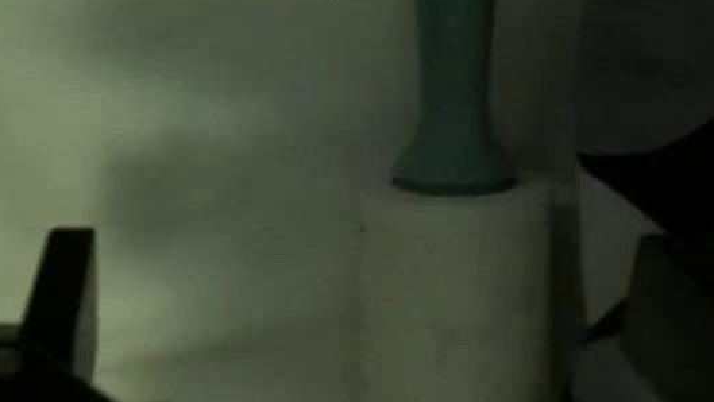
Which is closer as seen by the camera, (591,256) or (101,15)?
(591,256)

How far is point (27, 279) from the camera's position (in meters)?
0.40

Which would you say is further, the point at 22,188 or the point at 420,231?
the point at 22,188

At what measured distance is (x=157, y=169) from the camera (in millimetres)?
377

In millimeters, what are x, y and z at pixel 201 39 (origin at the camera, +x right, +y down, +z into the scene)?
(-58, -60, 363)

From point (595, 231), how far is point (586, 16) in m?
0.07

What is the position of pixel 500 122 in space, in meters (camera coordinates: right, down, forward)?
(0.047, -0.027, 0.352)

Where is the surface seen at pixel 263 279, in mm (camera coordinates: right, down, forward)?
(-36, 30, 382)

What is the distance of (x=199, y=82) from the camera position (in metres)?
0.37

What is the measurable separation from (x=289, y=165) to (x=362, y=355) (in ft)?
0.24

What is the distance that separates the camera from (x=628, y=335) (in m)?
0.17

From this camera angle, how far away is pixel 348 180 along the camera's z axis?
367 millimetres

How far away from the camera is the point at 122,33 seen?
14.54 inches

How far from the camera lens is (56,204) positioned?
38.9cm

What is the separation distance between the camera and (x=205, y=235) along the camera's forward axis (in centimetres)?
38.1

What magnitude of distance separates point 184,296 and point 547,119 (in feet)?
0.49

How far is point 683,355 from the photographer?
15.6 centimetres

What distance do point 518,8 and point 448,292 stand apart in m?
0.10

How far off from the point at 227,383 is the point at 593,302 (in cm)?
14.7

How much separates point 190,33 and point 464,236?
0.413 ft

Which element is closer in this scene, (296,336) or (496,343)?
(496,343)
